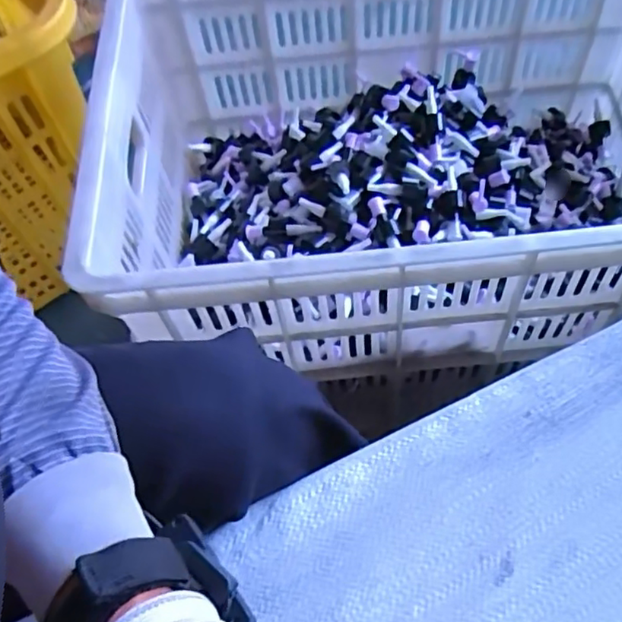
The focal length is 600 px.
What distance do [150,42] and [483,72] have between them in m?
0.445

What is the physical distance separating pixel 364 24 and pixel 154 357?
63.6 cm

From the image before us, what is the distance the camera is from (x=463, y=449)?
380mm

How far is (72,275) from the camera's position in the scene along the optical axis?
52.5cm

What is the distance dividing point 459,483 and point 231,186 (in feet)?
1.963

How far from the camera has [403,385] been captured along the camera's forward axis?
73.5cm

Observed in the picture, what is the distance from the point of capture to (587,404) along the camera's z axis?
38.8 centimetres

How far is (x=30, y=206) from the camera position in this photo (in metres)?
0.870

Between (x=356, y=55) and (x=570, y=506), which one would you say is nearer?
(x=570, y=506)

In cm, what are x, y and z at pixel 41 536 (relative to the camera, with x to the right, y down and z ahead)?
(-10.9, 9.4, 24.5)

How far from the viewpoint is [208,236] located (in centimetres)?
80.6

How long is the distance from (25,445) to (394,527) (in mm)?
211

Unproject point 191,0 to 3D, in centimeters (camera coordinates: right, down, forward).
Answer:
(-13.9, -37.0, 80.0)

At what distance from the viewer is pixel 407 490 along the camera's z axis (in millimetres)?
369

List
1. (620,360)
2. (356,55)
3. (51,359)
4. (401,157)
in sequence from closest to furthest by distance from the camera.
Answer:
1. (51,359)
2. (620,360)
3. (401,157)
4. (356,55)

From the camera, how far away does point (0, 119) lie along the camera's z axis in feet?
2.587

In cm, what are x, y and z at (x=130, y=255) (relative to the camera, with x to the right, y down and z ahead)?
(-17.7, -5.0, 62.6)

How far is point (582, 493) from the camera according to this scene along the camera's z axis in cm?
35.2

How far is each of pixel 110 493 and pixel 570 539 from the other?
0.264m

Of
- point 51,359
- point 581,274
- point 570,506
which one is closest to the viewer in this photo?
point 51,359

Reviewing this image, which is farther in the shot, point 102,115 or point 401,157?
point 401,157

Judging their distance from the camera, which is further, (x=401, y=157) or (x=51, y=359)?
(x=401, y=157)

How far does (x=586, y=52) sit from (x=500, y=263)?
53.3 centimetres
